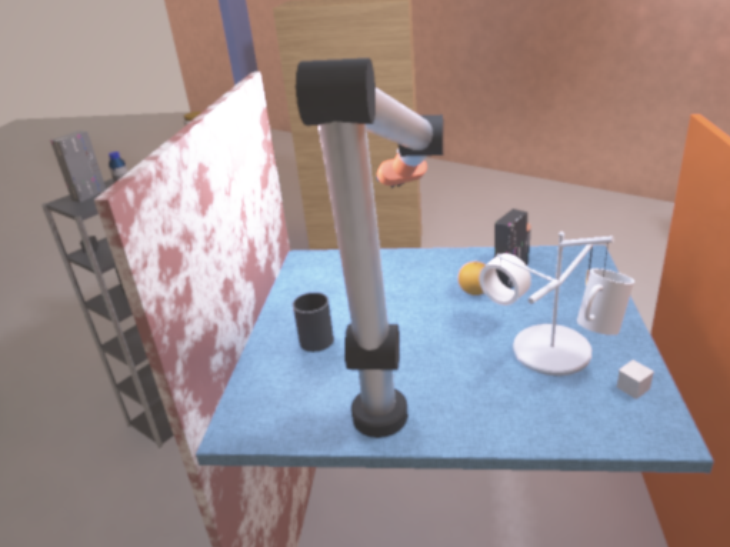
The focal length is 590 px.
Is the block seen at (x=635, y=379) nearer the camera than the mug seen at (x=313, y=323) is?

yes

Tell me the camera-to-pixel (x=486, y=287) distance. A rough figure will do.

That's 124 cm.

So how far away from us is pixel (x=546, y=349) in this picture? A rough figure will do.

Maybe 117 cm.

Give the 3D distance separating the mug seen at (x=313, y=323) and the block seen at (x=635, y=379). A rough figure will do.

Roughly 62 cm.

